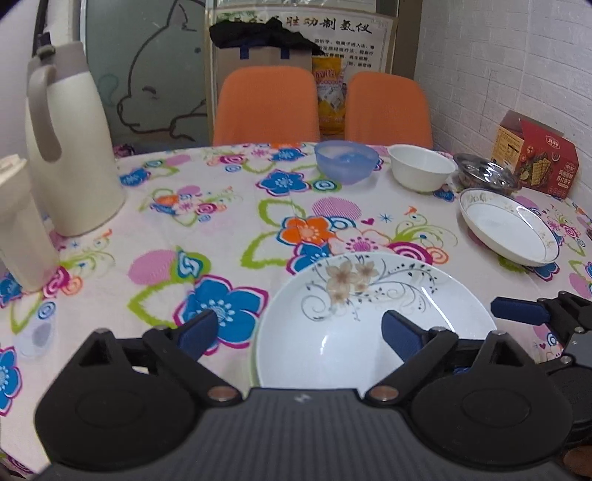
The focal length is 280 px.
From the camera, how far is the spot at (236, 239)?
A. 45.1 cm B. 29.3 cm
B.
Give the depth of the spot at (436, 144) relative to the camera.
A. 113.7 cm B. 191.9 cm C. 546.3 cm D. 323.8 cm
A.
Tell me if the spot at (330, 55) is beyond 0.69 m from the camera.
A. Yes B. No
A.
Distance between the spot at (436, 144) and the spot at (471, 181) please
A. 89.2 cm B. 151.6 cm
A.
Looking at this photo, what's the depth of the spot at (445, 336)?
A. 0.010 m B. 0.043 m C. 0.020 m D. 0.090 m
D.
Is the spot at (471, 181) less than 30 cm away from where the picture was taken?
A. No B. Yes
A.
